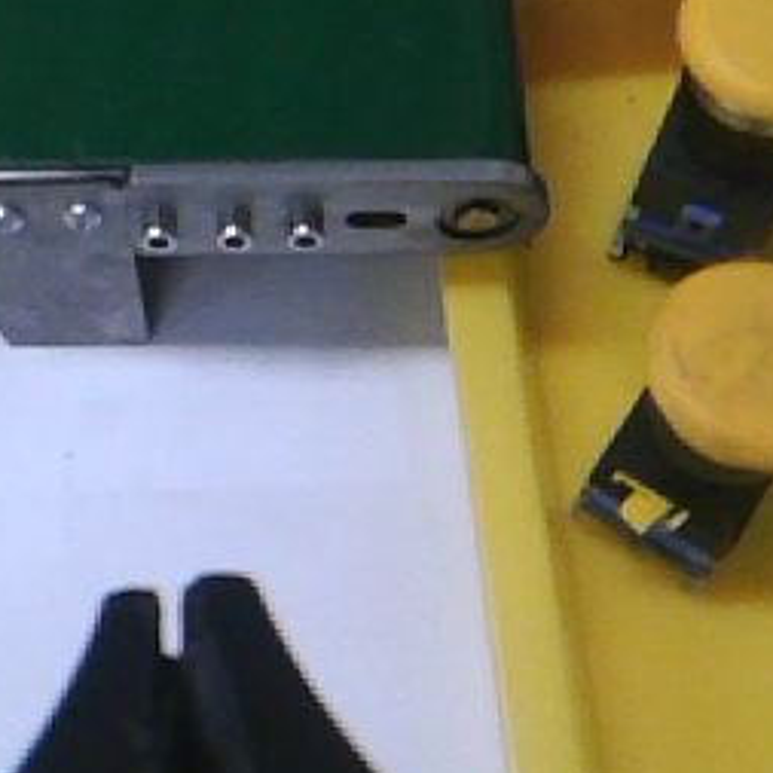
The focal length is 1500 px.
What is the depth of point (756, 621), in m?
0.31
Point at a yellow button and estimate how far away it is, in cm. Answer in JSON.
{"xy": [759, 359], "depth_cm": 25.8}
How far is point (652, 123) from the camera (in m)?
0.37
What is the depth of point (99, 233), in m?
0.30
